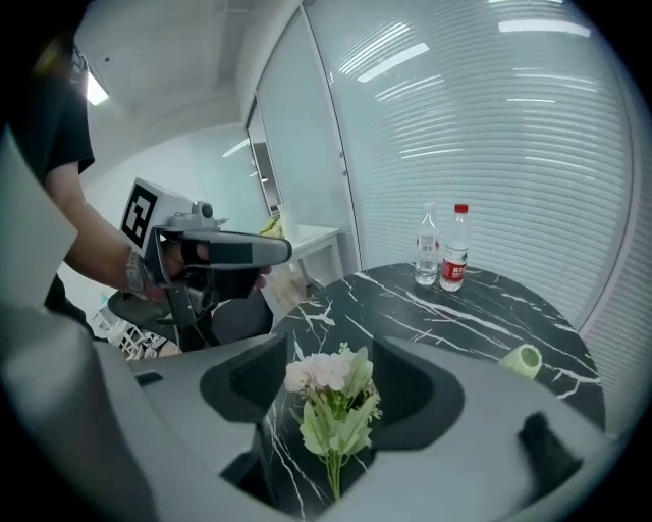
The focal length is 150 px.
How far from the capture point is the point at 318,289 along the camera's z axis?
1.837m

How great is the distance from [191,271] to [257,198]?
2.589 m

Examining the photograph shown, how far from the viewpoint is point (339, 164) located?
0.766 meters

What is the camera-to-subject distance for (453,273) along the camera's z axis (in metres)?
0.338

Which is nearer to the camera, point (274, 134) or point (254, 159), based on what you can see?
point (274, 134)

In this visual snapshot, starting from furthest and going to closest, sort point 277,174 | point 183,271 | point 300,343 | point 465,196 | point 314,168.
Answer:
point 277,174, point 314,168, point 465,196, point 300,343, point 183,271

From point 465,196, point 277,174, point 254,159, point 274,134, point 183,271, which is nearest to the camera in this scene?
point 183,271

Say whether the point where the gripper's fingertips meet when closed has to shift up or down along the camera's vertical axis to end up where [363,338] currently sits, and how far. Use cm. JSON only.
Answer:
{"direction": "down", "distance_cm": 12.4}

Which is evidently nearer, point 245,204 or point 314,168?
point 314,168

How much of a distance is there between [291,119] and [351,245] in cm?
105.1

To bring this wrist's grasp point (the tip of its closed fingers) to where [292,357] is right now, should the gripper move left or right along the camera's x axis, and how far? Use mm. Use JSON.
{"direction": "left", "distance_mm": 69}

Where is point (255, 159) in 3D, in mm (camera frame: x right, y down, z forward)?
(-1154, -1594, 2077)

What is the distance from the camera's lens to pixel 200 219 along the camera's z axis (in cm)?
15.3

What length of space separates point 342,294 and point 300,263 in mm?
1389

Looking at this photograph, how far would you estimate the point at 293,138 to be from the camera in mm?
991

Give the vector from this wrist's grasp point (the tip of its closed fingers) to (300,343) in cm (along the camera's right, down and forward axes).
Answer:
(-5.8, 14.6, 22.8)

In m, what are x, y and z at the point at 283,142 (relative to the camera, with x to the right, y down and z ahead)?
(-0.380, -1.019, 1.125)

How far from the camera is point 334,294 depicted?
0.481m

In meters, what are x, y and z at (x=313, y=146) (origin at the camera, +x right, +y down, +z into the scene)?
(-0.092, -0.733, 0.866)

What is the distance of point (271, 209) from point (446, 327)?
268.2cm

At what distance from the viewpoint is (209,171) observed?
183.8cm

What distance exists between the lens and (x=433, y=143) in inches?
15.54

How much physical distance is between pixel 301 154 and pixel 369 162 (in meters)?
0.629

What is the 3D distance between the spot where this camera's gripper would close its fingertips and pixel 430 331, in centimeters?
30.8

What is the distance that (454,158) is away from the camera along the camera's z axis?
1.200 feet

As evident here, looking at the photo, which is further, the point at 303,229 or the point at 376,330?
the point at 303,229

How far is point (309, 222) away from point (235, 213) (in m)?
1.640
